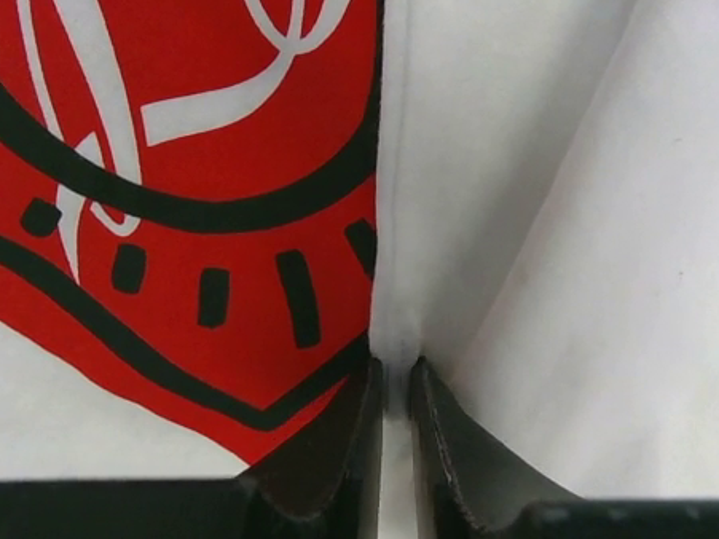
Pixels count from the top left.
### Depth to point [400, 294], please.
13.3 centimeters.

### Tell me which of point [614, 126] and point [69, 445] sits nearer to the lens.
Point [614, 126].

### 20 centimeters: is point [479, 136] farther than that from the camera?
No.

